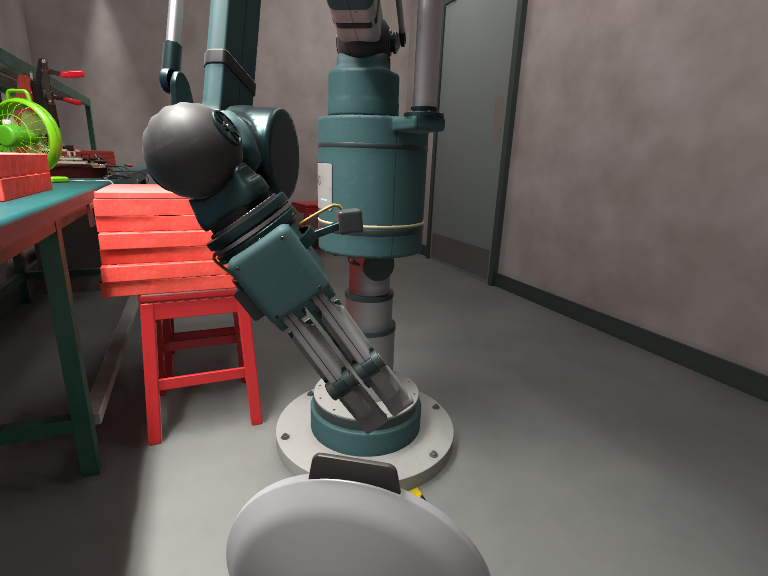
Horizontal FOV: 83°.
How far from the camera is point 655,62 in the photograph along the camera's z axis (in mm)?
2001

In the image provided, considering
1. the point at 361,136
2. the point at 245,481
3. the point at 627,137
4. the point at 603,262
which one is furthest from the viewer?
the point at 603,262

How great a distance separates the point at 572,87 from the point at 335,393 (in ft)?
8.52

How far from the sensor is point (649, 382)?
71.71 inches

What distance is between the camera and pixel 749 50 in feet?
5.47

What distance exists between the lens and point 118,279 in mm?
1161

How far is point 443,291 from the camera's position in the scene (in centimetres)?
301.0

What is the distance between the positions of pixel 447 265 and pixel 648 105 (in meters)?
1.95

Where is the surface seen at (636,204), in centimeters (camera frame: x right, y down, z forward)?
(124.1, -41.0, 214.1)

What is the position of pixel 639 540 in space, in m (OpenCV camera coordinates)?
(0.610, 0.603, 1.041)

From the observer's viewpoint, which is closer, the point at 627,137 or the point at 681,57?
the point at 681,57

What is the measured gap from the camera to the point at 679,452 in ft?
4.51

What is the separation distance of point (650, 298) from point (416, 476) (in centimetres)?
159.7

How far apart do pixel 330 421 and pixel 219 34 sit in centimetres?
101.7

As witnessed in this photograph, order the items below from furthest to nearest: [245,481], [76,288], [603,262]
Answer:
[76,288], [603,262], [245,481]

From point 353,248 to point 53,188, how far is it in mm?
796

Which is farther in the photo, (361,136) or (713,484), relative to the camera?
(713,484)

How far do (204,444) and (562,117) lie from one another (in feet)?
8.06

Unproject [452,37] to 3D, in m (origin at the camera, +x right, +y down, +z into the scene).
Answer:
(0.535, -1.958, 3.405)

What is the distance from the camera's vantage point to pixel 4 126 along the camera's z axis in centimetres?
123.0

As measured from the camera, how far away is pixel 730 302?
179.7 centimetres

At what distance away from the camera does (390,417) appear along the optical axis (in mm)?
1225

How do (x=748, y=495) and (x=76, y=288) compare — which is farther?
(x=76, y=288)
